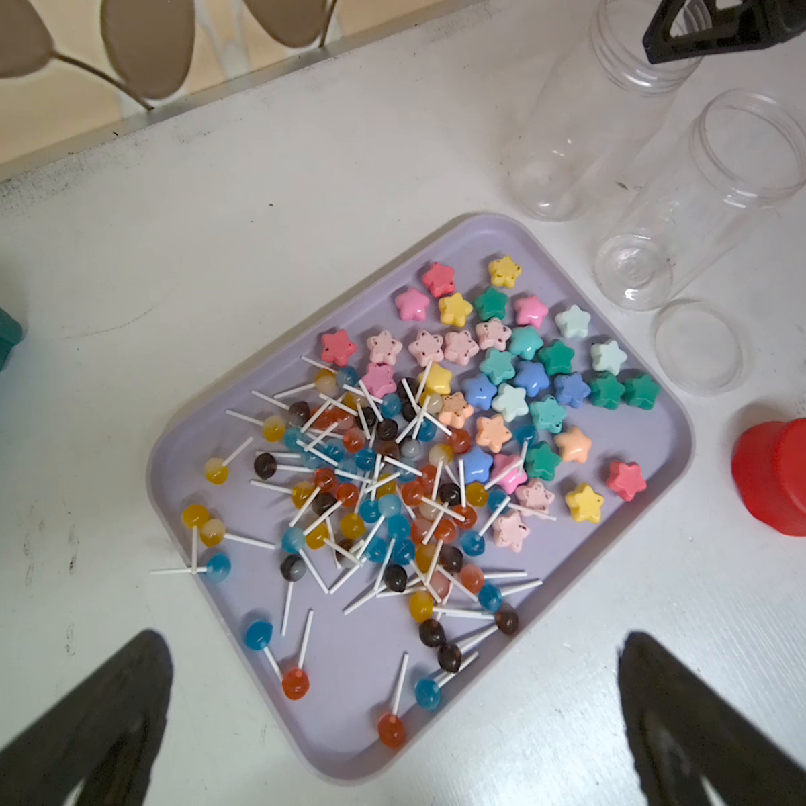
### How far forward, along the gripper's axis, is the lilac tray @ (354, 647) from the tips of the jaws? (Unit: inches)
4.4 in

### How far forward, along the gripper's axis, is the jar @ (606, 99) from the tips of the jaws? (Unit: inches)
9.8 in

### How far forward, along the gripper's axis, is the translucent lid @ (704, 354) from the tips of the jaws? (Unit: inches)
9.7 in

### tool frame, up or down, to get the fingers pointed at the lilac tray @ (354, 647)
Down

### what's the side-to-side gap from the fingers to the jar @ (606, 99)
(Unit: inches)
4.8 in right

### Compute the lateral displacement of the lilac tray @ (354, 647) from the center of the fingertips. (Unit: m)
0.024 m left

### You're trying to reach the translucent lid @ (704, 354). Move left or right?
Right

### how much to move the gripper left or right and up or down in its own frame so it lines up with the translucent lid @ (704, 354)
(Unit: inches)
8.8 in right / 1.3 in down

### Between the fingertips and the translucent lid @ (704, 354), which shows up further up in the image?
The translucent lid @ (704, 354)

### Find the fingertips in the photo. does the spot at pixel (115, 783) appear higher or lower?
Lower

